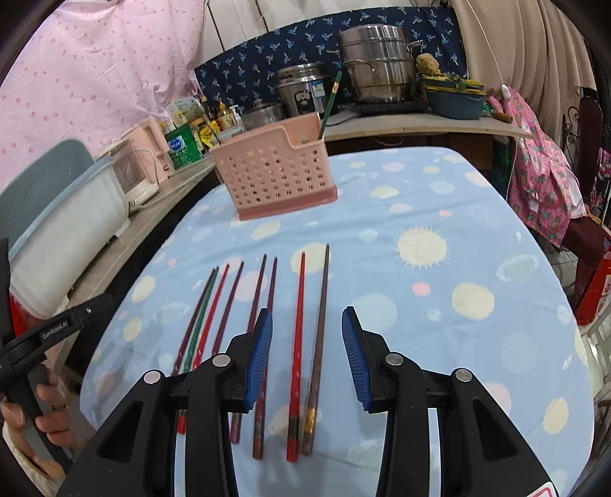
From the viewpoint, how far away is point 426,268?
234 millimetres

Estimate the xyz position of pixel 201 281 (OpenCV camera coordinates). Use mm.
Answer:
(-155, 37, 323)

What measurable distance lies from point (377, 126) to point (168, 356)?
0.74m

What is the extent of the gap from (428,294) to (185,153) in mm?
902

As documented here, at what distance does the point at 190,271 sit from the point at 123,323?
0.16 metres

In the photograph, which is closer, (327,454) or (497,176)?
(327,454)

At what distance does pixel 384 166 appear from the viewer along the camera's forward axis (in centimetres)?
44.6

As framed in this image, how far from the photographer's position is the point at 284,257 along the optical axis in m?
0.31

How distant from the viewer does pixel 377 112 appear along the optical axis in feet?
2.36

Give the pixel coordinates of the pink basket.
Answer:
(273, 176)

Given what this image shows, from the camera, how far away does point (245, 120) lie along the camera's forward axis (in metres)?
0.86

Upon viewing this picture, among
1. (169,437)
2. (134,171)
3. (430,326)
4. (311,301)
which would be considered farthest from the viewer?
(134,171)

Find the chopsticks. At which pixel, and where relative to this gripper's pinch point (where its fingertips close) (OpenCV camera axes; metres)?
[296,344], offset (-0.011, 0.045, 0.082)

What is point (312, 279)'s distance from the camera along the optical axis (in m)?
0.27

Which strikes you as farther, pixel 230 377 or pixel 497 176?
pixel 497 176

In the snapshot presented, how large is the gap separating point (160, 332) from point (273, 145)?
1.041 ft

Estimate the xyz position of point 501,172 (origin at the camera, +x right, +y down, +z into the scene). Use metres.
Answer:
(0.758, -0.328, 0.649)

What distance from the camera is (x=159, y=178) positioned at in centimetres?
69.1

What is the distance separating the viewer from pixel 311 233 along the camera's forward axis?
332 millimetres
